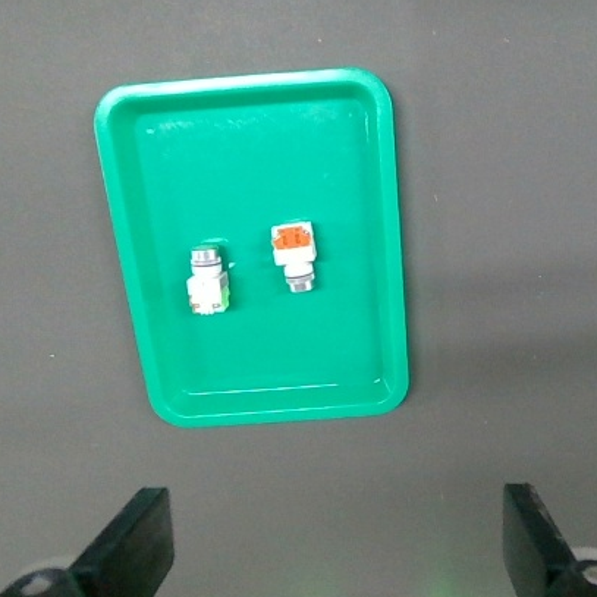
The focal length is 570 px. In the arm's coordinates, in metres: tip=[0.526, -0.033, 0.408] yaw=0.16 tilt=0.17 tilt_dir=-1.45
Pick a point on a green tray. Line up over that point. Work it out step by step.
Green tray: at (222, 159)
Spot straight below the gripper: (367, 265)
Gap right in the image ~ -0.134 m
Gap up in the image ~ 0.104 m
Image right, in the arm's axes = (cos(yaw), sin(yaw)) = (cos(0.16), sin(0.16)) = (0.987, 0.159)
Image up, in the arm's axes = (-sin(yaw), cos(yaw)) = (-0.159, 0.987)
Move = gap right * image right + gap up * image up = -0.134 * (0.987, 0.159) + 0.104 * (-0.159, 0.987) = (-0.149, 0.081) m
New position = tip + move = (0.526, -0.033) + (-0.149, 0.081) = (0.377, 0.048) m
Distance to move = sqrt((-0.149)**2 + 0.081**2) = 0.170 m
Already lined up (within 0.02 m)? 0.170 >= 0.02, so no
